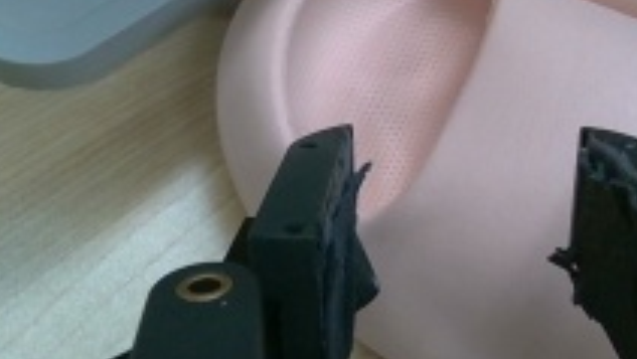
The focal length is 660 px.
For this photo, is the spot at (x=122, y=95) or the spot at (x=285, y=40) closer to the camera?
The spot at (x=285, y=40).
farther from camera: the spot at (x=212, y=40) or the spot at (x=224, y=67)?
The spot at (x=212, y=40).
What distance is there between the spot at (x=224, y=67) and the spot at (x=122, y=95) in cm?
3.5 centimetres.
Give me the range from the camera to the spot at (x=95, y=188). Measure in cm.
17.6 centimetres.
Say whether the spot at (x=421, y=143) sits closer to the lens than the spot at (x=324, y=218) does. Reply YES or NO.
NO.
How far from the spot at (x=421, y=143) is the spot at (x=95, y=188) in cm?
8.4 centimetres.
